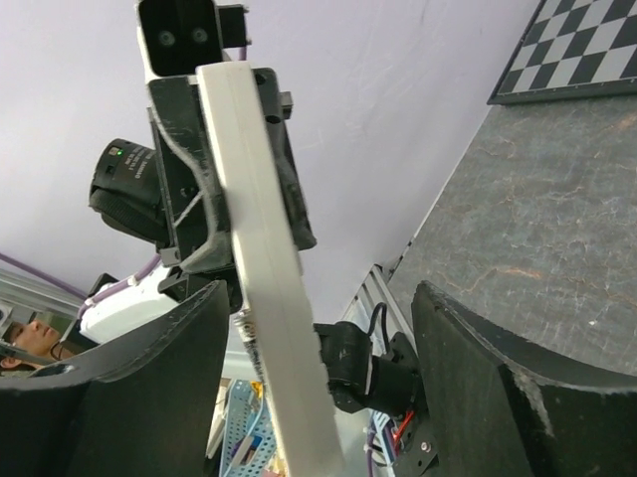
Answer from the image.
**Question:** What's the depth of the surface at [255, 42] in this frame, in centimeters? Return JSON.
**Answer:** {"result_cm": 66}

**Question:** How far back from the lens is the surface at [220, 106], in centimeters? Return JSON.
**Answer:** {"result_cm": 15}

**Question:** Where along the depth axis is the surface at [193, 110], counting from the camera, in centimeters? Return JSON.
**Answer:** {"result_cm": 21}

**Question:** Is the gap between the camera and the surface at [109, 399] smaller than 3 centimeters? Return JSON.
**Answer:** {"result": false}

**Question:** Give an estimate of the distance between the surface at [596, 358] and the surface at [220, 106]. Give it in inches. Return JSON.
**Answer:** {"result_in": 14}

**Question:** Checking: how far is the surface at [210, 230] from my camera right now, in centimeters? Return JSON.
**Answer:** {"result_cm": 15}

